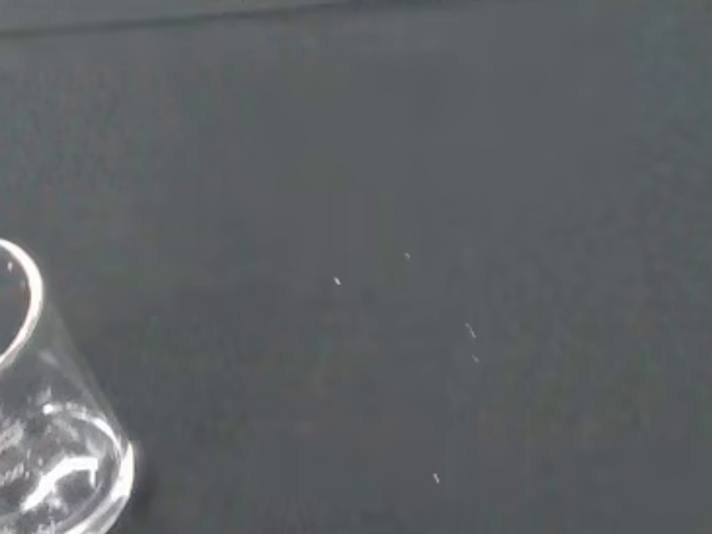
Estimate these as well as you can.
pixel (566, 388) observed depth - 42.0 cm
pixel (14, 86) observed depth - 60.0 cm
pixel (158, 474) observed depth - 42.4 cm
